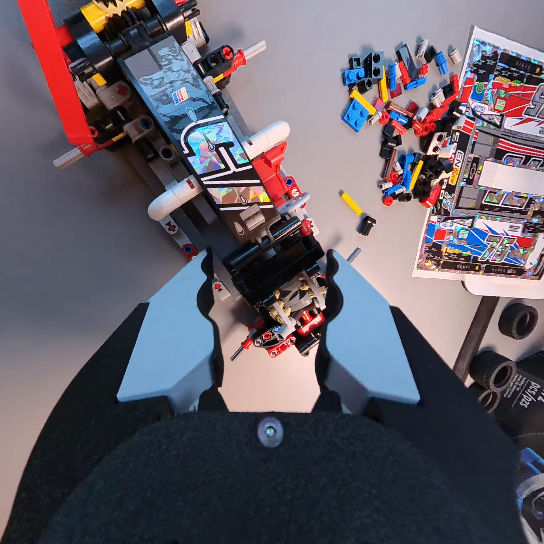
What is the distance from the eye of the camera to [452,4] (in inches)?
6.84

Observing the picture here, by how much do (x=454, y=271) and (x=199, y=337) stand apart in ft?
0.868

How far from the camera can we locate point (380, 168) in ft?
0.620

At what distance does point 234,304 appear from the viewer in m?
0.183

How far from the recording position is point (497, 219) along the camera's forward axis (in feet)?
0.750

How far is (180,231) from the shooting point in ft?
0.492

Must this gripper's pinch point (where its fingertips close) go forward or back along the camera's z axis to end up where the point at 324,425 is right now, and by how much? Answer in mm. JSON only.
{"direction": "back", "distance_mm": 102}

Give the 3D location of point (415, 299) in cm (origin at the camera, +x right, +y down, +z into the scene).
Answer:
(14.6, 2.8, 23.2)

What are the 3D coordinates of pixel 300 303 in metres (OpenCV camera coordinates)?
(0.020, 0.022, 0.161)

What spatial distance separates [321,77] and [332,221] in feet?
0.331

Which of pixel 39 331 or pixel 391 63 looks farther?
pixel 391 63

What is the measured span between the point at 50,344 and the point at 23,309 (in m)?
0.027

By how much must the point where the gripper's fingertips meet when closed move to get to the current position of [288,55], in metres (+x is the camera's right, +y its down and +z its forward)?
(0.011, -0.130, 0.000)

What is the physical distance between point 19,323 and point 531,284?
18.12 inches

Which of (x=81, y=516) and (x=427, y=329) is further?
(x=427, y=329)

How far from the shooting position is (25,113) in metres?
0.125

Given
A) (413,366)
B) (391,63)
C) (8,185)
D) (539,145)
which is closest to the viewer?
(413,366)

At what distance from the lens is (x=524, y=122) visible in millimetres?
209

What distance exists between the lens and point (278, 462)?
4.5 cm

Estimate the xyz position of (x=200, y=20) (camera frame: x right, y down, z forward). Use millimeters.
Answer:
(-43, -150, 136)

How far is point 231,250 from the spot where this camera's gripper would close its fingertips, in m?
0.036

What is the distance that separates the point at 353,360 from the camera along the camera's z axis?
0.069 m

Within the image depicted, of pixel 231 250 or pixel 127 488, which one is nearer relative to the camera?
pixel 127 488

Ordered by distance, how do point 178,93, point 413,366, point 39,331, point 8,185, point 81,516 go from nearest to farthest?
point 81,516, point 413,366, point 178,93, point 8,185, point 39,331

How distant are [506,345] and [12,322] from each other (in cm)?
48.8

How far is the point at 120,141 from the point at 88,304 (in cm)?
10.7

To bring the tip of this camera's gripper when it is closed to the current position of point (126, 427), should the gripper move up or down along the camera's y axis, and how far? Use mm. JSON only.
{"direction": "down", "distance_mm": 51}
